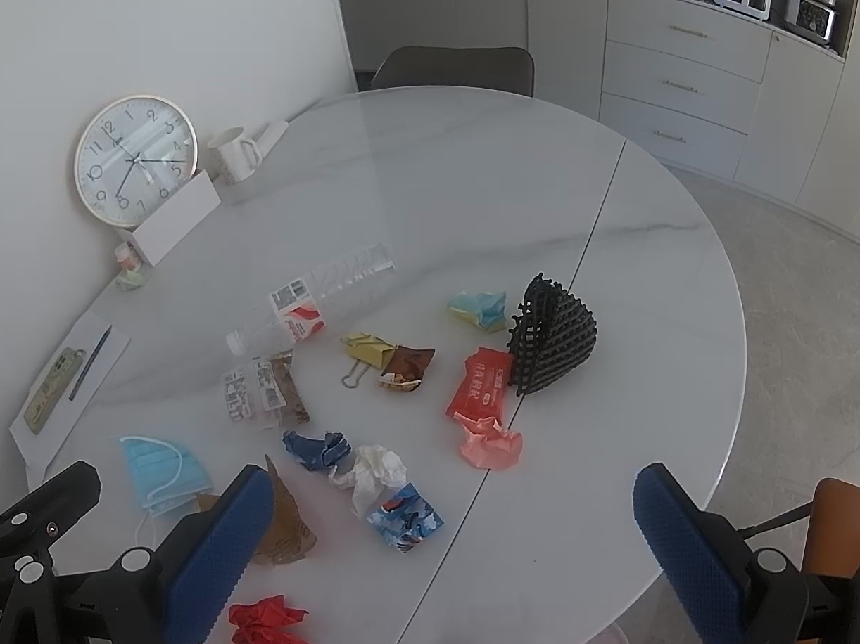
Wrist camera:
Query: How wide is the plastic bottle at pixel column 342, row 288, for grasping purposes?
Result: That'd be about 6.6 centimetres.
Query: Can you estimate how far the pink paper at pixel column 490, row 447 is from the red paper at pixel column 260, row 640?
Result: Just about 28.7 centimetres.
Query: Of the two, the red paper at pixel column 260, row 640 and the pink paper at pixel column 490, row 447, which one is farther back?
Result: That would be the pink paper.
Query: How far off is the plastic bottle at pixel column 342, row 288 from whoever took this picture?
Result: It's 48.8 centimetres away.
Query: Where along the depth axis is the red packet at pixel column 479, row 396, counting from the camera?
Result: It's about 42.6 centimetres away.
